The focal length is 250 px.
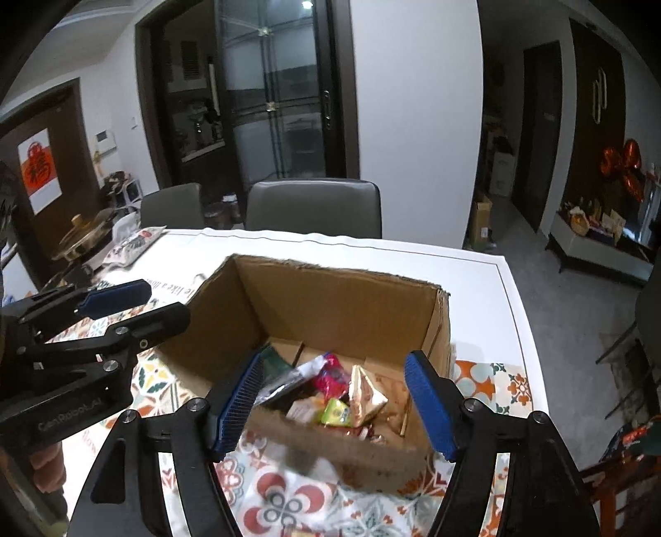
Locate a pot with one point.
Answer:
[83,240]

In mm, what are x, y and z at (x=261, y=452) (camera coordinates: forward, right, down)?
(242, -84, 196)

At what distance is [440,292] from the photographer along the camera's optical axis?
0.698 feet

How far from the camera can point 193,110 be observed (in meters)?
2.064

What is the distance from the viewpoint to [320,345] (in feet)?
1.099

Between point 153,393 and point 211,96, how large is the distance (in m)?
3.487

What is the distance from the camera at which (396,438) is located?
0.231 metres

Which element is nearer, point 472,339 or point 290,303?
point 290,303

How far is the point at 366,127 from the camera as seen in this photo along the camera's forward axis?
3.435 ft

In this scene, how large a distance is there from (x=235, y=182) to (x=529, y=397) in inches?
70.79

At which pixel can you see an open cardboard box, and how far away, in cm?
(331, 306), 27.5 cm

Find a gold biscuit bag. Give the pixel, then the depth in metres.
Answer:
(364,397), 0.245 metres

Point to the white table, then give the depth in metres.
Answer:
(475, 281), 0.443 metres

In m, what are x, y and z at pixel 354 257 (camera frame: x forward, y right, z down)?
(0.526, 0.042, -0.056)

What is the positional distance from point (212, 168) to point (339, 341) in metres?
2.433

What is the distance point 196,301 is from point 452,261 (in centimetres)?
47.4

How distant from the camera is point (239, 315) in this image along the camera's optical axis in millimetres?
304

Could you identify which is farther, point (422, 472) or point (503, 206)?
point (503, 206)

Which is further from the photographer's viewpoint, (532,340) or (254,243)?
(254,243)

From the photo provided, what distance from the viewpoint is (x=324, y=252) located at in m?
0.545

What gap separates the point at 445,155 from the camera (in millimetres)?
1027
